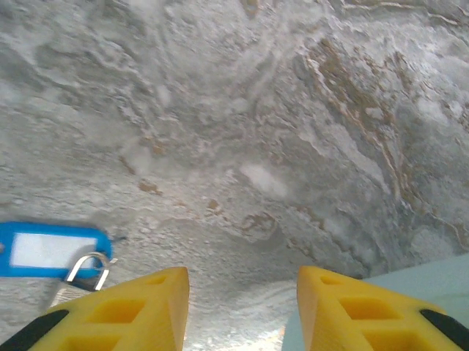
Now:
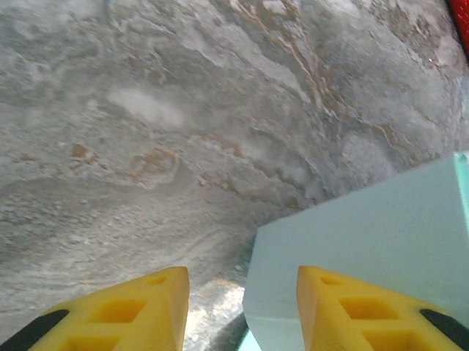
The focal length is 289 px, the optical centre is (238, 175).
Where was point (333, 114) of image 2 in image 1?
[408, 207]
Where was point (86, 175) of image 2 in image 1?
[213, 223]
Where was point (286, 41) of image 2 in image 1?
[378, 141]
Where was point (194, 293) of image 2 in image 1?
[262, 336]
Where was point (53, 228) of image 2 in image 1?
[183, 257]
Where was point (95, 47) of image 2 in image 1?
[241, 133]
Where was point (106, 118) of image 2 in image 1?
[236, 184]
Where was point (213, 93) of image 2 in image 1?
[313, 176]
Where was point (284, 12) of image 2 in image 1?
[382, 118]
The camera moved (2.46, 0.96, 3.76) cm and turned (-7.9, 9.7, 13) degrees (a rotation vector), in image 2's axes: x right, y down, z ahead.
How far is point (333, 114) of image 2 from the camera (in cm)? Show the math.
Same point in image 1: (408, 207)
Lens distortion: small
Without the rotation = (408, 207) rotated by (7.9, -9.7, -13) degrees = (346, 136)
Disparity in y = 136 - 114 = 22 px
Pixels from centre = 136 - 175 = -39 px
Depth = (focal length * move down - pixels from centre * move ahead) / disparity = (289 * 0.96 - (-39) * 3.76) / 22 = (277.44 - (-146.64)) / 22 = 424.08 / 22 = 19.3 cm
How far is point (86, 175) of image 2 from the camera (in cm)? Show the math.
Same point in image 1: (213, 223)
Lens distortion: small
Without the rotation = (213, 223) rotated by (7.9, -9.7, -13) degrees = (171, 194)
Disparity in x = 171 - 86 = 85 px
Pixels from centre = 171 - 238 = -67 px
Depth = (focal length * move right - pixels from centre * move ahead) / disparity = (289 * 2.46 - (-67) * 3.76) / 85 = (710.94 - (-251.92)) / 85 = 962.86 / 85 = 11.3 cm
